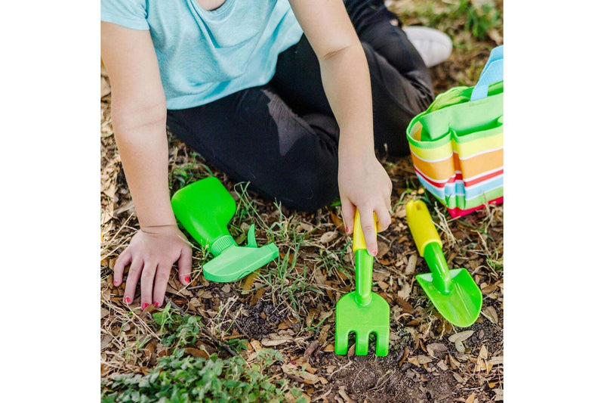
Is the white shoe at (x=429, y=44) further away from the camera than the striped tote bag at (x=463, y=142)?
Yep
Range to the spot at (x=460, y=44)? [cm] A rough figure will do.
151cm
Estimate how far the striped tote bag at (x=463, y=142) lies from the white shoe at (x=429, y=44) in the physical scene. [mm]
347mm
